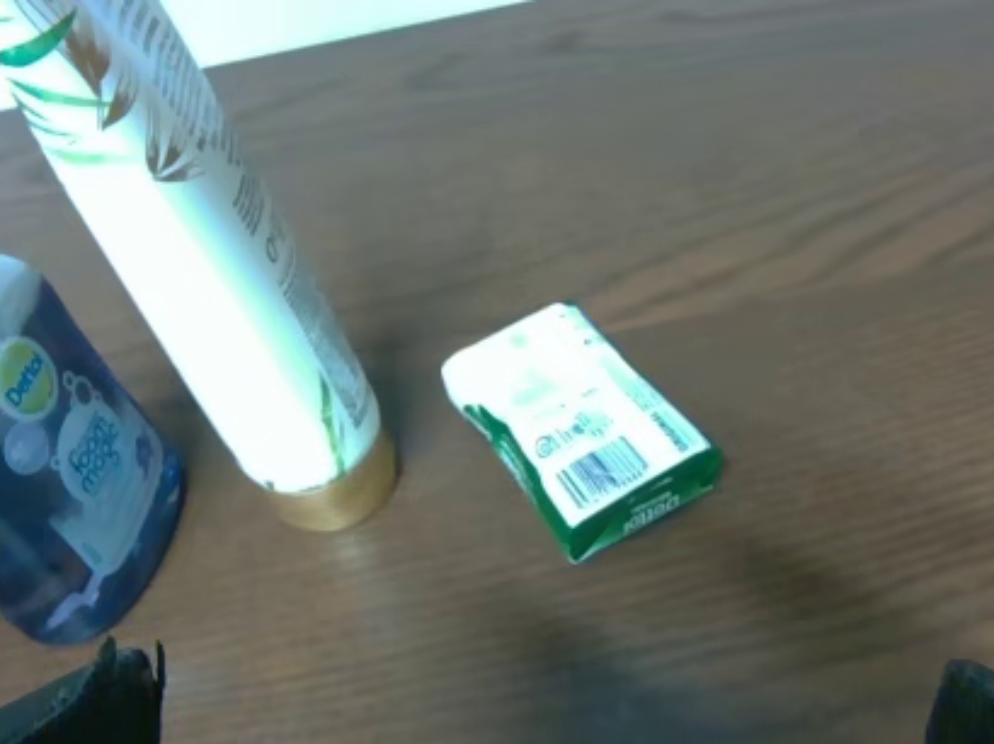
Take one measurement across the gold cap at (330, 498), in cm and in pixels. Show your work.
True span ≈ 4.0 cm
Edge pixels: (289, 523), (394, 461)
Span in the image = √((394 − 289)² + (523 − 461)²) = 122 px
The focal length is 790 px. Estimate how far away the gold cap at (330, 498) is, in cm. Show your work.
Distance = focal length × true span / span in the image = 790 × 4.0 / 122 = 25.9 cm
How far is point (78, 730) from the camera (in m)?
0.08
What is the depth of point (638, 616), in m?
0.23
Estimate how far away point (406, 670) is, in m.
0.23
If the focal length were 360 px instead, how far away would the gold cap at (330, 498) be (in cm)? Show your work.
Distance = focal length × true span / span in the image = 360 × 4.0 / 122 = 11.8 cm
